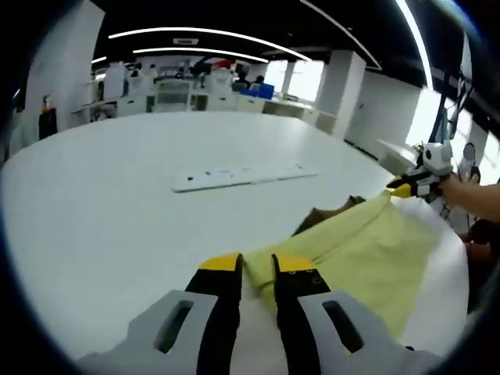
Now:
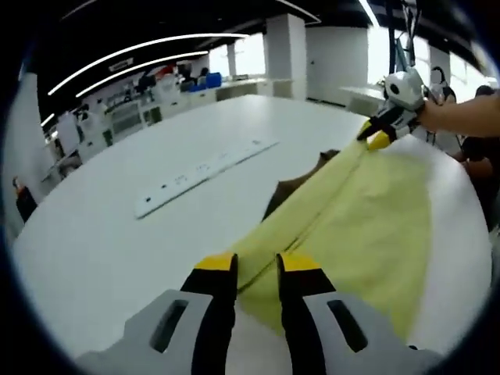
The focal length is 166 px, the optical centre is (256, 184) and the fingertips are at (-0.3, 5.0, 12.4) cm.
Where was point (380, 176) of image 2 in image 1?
[393, 231]
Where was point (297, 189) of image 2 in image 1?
[326, 219]
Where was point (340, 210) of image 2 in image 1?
[355, 248]
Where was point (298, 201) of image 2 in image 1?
[324, 230]
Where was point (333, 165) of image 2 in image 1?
[359, 209]
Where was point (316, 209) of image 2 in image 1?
[336, 241]
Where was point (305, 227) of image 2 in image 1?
[323, 253]
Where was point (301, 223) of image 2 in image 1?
[322, 248]
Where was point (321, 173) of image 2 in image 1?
[348, 212]
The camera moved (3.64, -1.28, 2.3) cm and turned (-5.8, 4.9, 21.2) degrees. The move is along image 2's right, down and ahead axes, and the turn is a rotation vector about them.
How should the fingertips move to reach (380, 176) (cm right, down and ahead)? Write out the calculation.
Match in image 1: (393, 231)
Lens distortion: too large to triangulate
Depth ≈ 20.0 cm
Right of the camera ≈ 18.6 cm
Down from the camera ≈ -1.2 cm
Offset = (right, down, depth) - fingertips = (18.6, -1.2, 20.0) - (-0.3, 5.0, 12.4) = (18.9, -6.2, 7.6) cm
Between the fingers? no
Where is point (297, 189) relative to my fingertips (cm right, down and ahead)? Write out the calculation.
Match in image 1: (326, 219)
Lens distortion: too large to triangulate
Depth ≈ 19.0 cm
Right of the camera = (x - centre x) × depth / focal length = (297 - 256) × 19.0 / 166 = 4.7 cm
Down from the camera = (y - centre y) × depth / focal length = (189 - 184) × 19.0 / 166 = 0.6 cm
Offset = (right, down, depth) - fingertips = (4.7, 0.6, 19.0) - (-0.3, 5.0, 12.4) = (5.0, -4.4, 6.6) cm
Between the fingers? no
